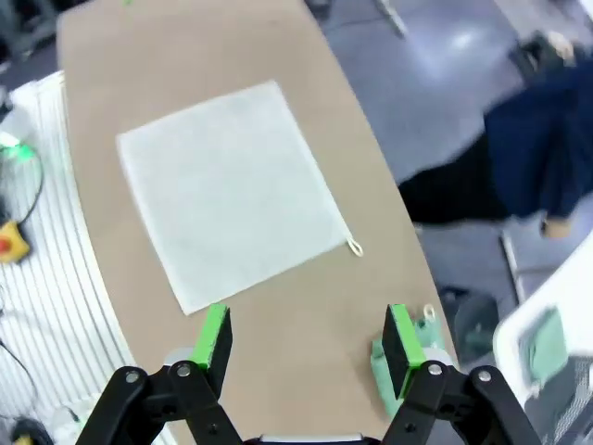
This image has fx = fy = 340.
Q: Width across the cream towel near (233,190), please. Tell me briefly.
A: Somewhere near 341mm.
